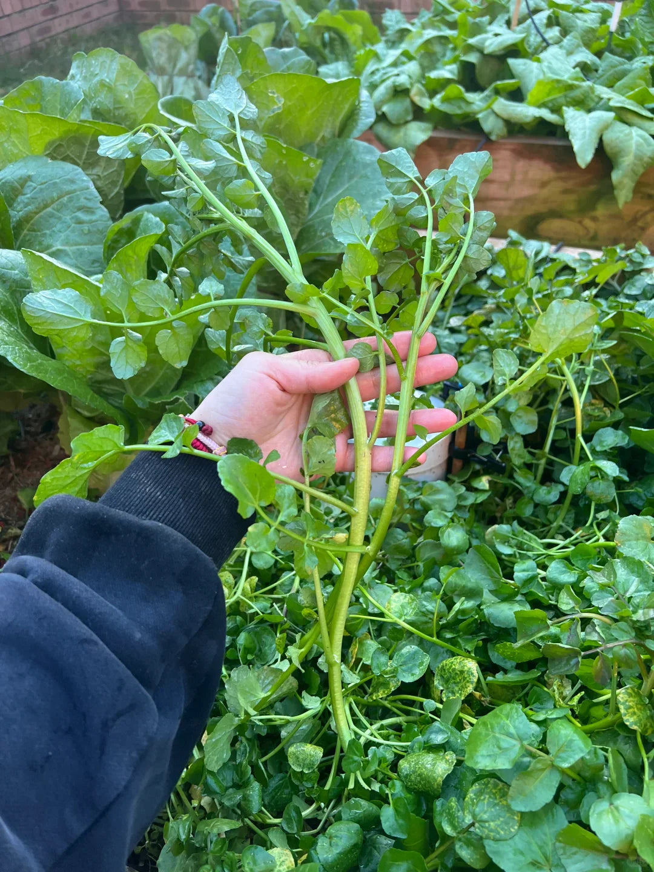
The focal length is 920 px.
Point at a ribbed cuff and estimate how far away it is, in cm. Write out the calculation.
Position in the image: (181, 501)
Opposite edges: (124, 473), (244, 534)
Span in the image = sqrt((244 - 124)^2 + (534 - 473)^2) = 135 px
Physical span: about 8.4 cm
Depth = focal length * physical span / span in the image = 920 * 8.4 / 135 = 57.2 cm
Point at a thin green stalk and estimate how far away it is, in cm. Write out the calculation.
Position in the image: (355, 523)
Opposite edges: (323, 307), (344, 746)
Span in the image = sqrt((344 - 323)^2 + (746 - 307)^2) = 440 px
Physical span: about 26.2 cm
Depth = focal length * physical span / span in the image = 920 * 26.2 / 440 = 54.8 cm
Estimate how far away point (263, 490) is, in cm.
45.7
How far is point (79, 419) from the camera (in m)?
0.819
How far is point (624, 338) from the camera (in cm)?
74.1
